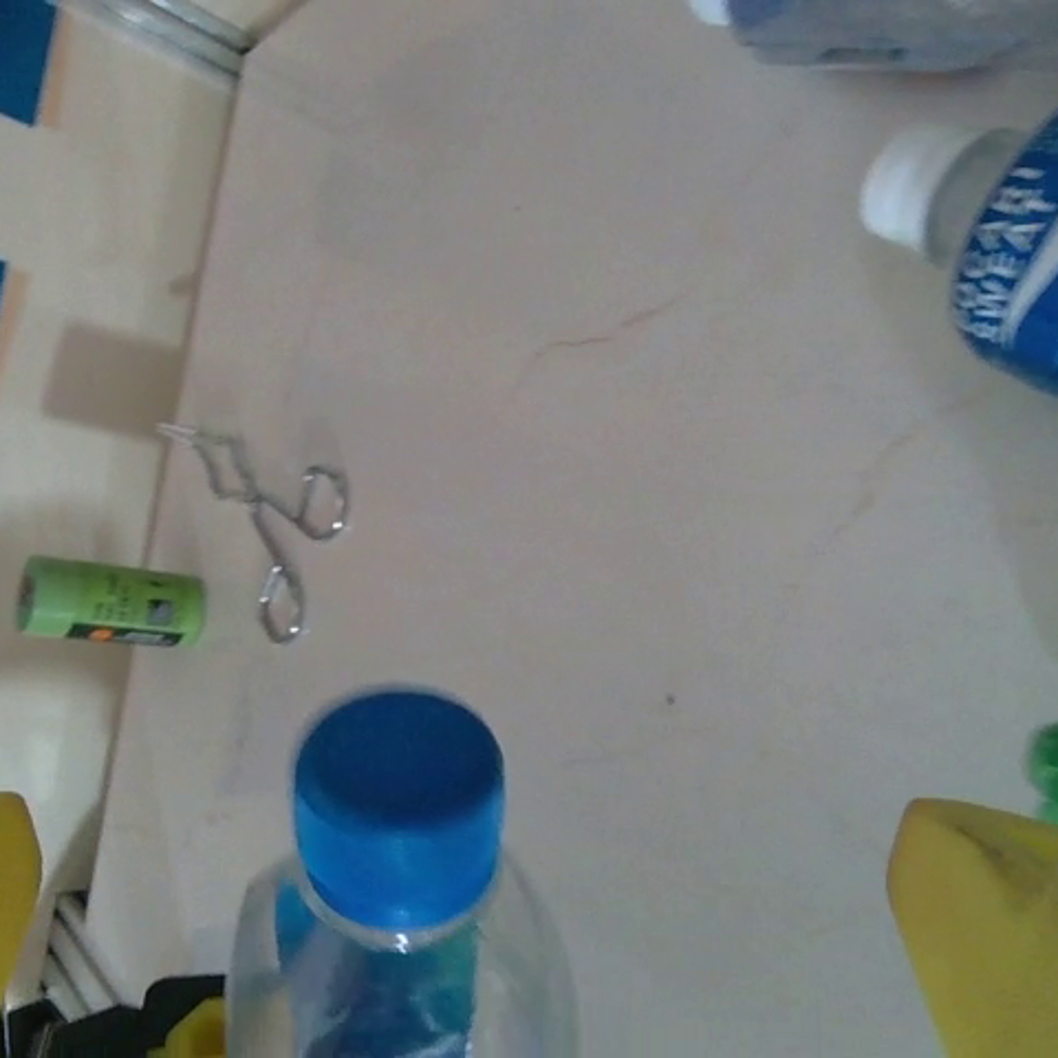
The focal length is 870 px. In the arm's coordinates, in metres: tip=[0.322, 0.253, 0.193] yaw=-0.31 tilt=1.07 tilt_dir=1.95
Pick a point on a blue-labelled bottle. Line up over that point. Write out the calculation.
Blue-labelled bottle: pixel (1050, 265)
Where the gripper would land: (1024, 807)
Error right in the image ~ 0.039 m
Error up in the image ~ 0.103 m
Image right, in the arm's axes = (cos(yaw), sin(yaw)) = (cos(-0.31), sin(-0.31)) = (0.952, -0.305)
Image up, in the arm's axes = (-sin(yaw), cos(yaw)) = (0.305, 0.952)
Move = error right * image right + error up * image up = 0.039 * (0.952, -0.305) + 0.103 * (0.305, 0.952) = (0.069, 0.086) m
Target = tip + move = (0.322, 0.253) + (0.069, 0.086) = (0.391, 0.339) m
Length of the move = sqrt(0.069**2 + 0.086**2) = 0.110 m
Already lined up (within 0.02 m)? 0.110 >= 0.02, so no
